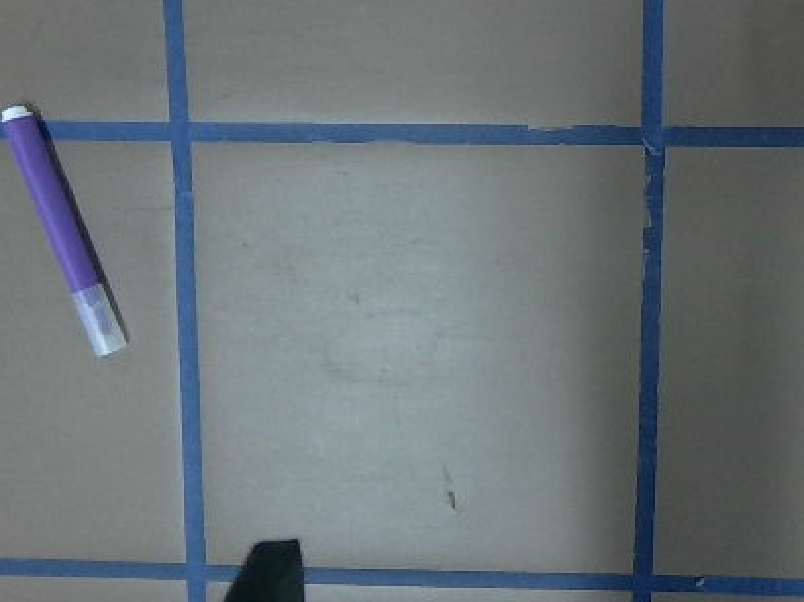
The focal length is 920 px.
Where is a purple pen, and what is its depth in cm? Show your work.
Location: (93, 302)
Opposite edges: (13, 105), (112, 351)
Span in the image = √((112 - 13)² + (351 - 105)²) = 265 px
Actual span ≈ 13.6 cm
Depth = focal length × actual span / span in the image = 920 × 13.6 / 265 = 47.2 cm
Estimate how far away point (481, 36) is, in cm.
45.4
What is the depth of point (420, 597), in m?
0.510
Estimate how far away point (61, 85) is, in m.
0.465
